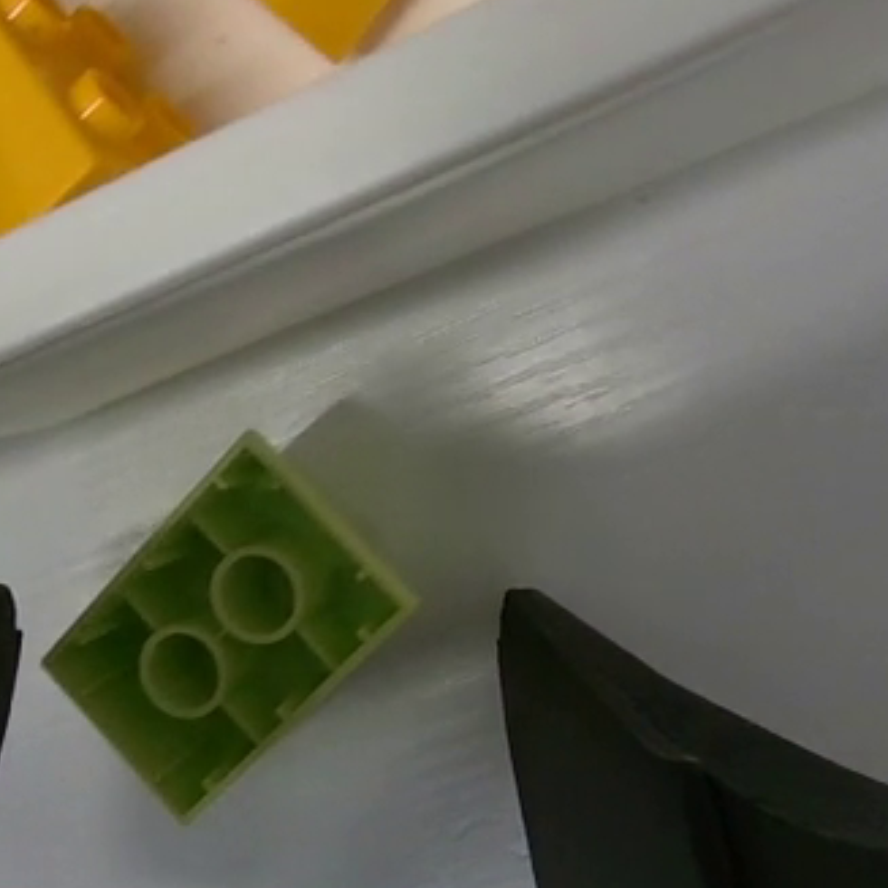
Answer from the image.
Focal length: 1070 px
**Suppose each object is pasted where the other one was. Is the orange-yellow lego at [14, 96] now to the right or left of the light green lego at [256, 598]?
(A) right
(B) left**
(A) right

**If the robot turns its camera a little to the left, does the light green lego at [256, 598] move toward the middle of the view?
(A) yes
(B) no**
(A) yes

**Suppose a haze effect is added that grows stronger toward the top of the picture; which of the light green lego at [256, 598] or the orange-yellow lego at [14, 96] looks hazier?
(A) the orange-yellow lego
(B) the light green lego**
(A) the orange-yellow lego

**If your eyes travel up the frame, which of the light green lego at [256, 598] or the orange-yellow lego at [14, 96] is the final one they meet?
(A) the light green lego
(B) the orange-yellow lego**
(B) the orange-yellow lego

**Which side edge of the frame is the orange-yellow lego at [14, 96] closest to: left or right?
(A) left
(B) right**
(A) left

